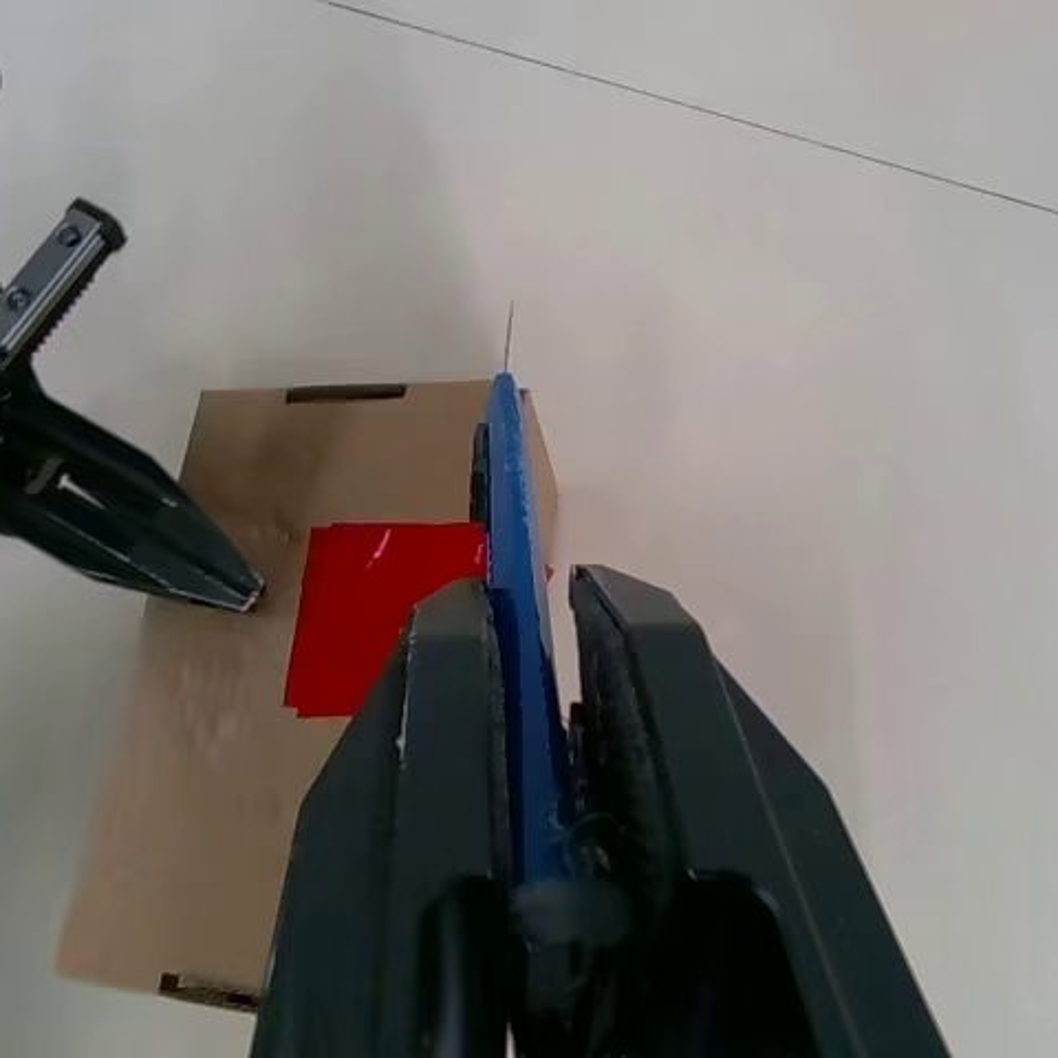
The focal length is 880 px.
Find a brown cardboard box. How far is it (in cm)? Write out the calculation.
Position in the image: (212, 765)
Edges: (193, 1000), (351, 390)
Span in the image = √((351 − 193)² + (1000 − 390)²) = 630 px
Real span ≈ 14.3 cm
Depth = focal length × real span / span in the image = 880 × 14.3 / 630 = 20.0 cm
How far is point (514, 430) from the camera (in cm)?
12.9
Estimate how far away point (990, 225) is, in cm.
27.4
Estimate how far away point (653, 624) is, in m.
0.077
